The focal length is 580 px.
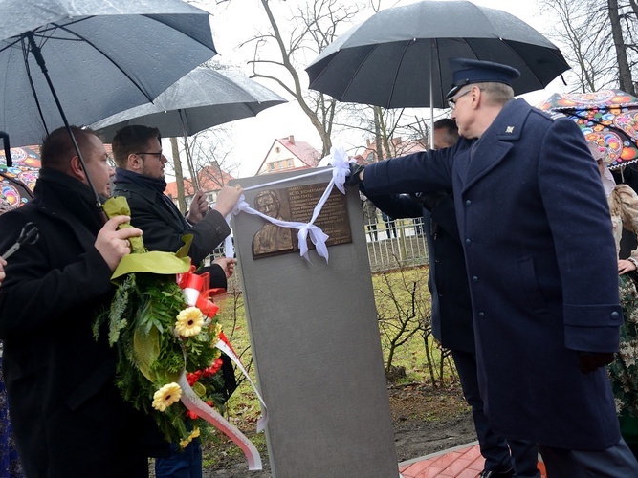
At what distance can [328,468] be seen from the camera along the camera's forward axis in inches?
129

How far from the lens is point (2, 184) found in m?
3.62

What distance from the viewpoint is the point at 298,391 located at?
3.21m

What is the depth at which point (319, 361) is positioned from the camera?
3237mm

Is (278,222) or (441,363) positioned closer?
(278,222)

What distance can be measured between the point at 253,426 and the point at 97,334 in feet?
12.0

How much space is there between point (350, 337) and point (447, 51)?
1.81 m

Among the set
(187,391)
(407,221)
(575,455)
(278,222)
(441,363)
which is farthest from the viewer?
(407,221)

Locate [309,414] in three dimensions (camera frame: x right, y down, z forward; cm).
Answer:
(-5, 97, 323)

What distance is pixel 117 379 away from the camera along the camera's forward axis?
6.94ft

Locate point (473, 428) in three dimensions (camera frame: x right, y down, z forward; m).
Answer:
(1.21, 1.50, 4.63)

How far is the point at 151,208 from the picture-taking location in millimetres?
2903

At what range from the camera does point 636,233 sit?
157 inches

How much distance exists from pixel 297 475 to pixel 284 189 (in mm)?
1583

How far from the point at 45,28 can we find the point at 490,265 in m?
2.09

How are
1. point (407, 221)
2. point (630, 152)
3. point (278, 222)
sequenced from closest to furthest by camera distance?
point (278, 222) → point (630, 152) → point (407, 221)

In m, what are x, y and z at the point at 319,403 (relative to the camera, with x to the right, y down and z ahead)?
(0.00, 0.92, 3.24)

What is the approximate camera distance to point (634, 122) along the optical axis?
403cm

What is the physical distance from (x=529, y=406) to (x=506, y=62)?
6.75ft

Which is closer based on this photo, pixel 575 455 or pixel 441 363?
pixel 575 455

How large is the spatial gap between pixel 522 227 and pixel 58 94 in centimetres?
213

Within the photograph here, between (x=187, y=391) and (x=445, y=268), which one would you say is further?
(x=445, y=268)

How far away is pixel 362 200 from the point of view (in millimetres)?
3465
